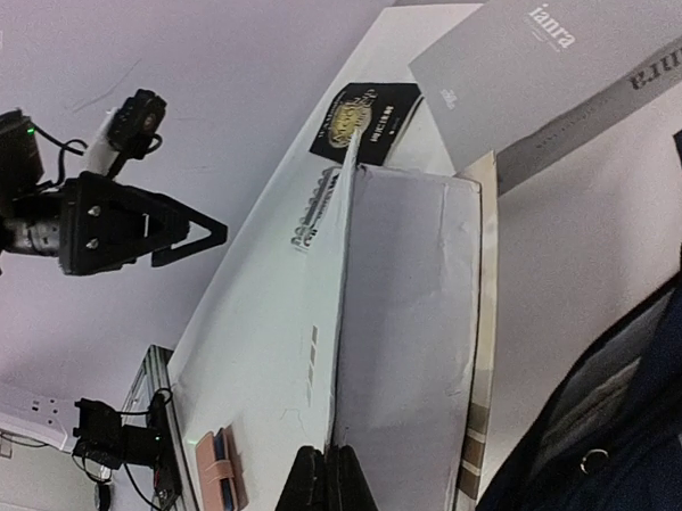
Check which of point [30, 459] and point [585, 480] is farther from the camera. Tell me briefly.

My answer is point [30, 459].

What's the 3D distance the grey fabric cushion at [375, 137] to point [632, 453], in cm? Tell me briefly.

I can't see the grey fabric cushion here.

Checking: how far is the small black booklet from my camera right now, in cm? Tell me briefly.

That's 43 cm.

Depth to point [530, 330], please. (in cm) Tell me briefly.

Around 22 cm.

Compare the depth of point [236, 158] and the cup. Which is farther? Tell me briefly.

I can't see the cup here.

